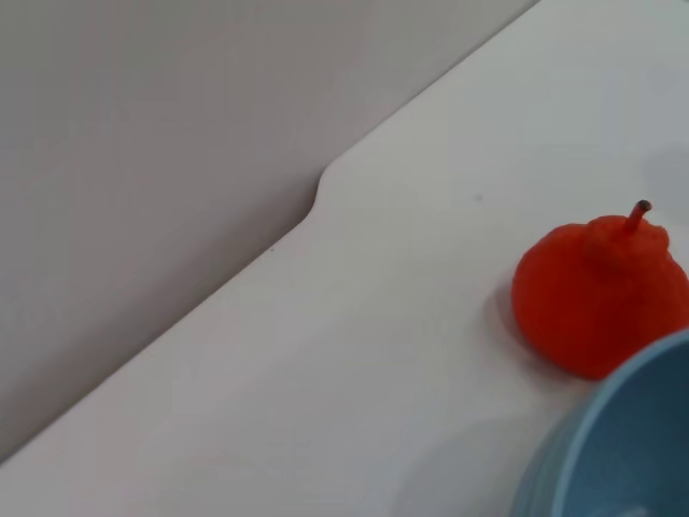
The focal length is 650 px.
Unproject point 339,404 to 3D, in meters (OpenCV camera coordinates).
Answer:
(0.001, 0.071, 0.324)

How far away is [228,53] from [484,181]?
0.189 meters

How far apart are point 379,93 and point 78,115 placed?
23.7 centimetres

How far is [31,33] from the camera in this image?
0.837 ft

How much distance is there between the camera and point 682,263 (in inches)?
14.92

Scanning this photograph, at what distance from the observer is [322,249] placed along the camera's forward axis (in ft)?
1.307

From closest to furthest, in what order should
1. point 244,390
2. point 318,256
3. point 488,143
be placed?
1. point 244,390
2. point 318,256
3. point 488,143

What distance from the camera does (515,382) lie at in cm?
32.8

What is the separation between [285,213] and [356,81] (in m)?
0.101

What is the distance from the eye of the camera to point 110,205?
32.3 cm

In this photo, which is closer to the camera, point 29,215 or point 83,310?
point 29,215

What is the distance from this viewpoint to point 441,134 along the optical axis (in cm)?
47.2

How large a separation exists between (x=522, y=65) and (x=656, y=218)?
0.188 metres

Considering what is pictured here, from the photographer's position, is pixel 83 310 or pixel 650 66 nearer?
pixel 83 310

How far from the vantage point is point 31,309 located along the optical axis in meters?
0.316

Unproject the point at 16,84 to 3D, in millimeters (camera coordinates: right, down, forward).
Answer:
(-126, -69, 260)

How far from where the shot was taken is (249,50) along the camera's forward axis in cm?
34.9

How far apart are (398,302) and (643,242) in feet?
0.423

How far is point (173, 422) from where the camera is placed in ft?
1.055

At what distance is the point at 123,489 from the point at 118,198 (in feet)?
0.451

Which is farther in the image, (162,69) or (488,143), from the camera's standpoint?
(488,143)

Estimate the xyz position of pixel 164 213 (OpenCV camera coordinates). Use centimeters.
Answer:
(-9.3, -2.6, 35.4)

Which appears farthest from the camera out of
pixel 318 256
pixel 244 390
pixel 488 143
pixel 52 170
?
pixel 488 143
